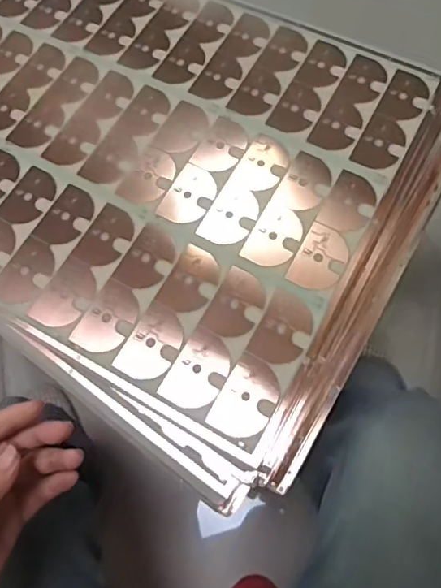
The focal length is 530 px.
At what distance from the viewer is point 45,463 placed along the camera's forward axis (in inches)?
14.89

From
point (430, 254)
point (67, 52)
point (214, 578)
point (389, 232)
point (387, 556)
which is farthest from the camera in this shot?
point (430, 254)

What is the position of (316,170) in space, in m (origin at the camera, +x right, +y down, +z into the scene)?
(0.086, -0.114, 0.466)

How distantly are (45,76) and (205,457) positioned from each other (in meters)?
0.39

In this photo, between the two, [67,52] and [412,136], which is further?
[67,52]

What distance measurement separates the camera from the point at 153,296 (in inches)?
17.38

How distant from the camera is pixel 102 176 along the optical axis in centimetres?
47.7

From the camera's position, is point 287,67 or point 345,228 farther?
point 287,67

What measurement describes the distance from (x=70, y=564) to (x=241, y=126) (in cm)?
40.9

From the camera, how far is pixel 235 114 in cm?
49.1

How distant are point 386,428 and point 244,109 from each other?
0.31 meters

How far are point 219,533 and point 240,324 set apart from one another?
53.5cm

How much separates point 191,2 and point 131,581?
81.2 cm

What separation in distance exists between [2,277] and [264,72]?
1.010ft

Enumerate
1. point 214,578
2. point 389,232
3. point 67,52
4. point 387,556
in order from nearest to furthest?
point 387,556
point 389,232
point 67,52
point 214,578

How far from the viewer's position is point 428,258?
0.98 meters

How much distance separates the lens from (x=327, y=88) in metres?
0.49

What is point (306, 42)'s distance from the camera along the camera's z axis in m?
0.51

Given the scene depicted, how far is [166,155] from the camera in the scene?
1.566 feet

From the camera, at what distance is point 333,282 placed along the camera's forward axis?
435 millimetres

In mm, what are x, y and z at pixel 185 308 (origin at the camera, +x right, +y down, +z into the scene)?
(-28, 8, 436)

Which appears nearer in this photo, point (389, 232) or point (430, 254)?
point (389, 232)

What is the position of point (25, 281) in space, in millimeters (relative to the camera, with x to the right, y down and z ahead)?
(-164, -14, 452)
